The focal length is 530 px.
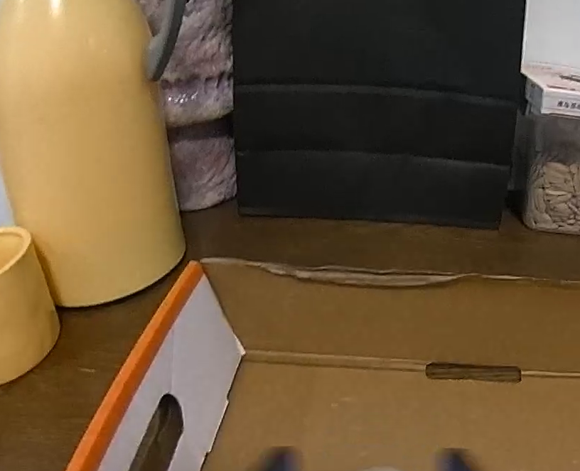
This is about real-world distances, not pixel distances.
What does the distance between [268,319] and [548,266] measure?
25.5cm

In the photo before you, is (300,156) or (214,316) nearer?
(214,316)

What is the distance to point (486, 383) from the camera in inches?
11.16

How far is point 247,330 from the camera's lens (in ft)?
1.02

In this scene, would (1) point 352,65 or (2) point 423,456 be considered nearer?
(2) point 423,456

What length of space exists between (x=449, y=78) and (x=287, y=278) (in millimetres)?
246

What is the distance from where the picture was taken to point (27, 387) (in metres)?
0.31

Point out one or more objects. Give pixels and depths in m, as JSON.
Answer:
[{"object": "yellow jug", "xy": [77, 121], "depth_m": 0.338}, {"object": "open cardboard box", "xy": [511, 320], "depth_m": 0.273}, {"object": "black paper bag", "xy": [379, 57], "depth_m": 0.432}, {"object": "seed jar", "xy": [578, 164], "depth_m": 0.420}]

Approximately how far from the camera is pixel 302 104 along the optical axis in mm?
464

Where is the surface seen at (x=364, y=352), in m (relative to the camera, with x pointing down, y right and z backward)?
(0.069, 0.043, -0.303)

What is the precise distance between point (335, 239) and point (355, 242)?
0.062 ft

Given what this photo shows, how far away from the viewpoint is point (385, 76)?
438 millimetres

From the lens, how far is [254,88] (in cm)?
46.8

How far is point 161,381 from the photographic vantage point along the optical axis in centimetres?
23.1

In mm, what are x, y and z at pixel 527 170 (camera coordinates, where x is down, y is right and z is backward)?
(-68, 217, -457)

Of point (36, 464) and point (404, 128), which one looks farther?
point (404, 128)

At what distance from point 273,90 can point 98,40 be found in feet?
0.58

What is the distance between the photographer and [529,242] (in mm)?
445
